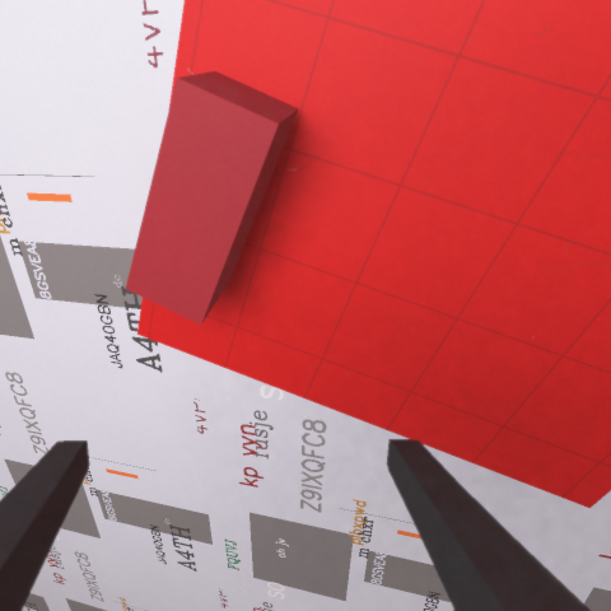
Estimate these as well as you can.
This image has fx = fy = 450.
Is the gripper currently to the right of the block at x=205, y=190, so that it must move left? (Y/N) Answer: Y
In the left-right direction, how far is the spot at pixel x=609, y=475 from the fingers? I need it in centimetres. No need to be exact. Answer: Measured sideways from the fingers, the position of the spot at pixel x=609, y=475 is 17 cm right.
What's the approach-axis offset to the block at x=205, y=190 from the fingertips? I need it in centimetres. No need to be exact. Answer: Counting only the direction the gripper points, the block at x=205, y=190 is ahead of the jaw tips by 6 cm.
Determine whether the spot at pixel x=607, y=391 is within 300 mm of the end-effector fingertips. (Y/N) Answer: Y
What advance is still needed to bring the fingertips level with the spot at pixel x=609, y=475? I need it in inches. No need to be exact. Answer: The remaining forward travel before the fingers are even with the spot at pixel x=609, y=475 is 3 in.
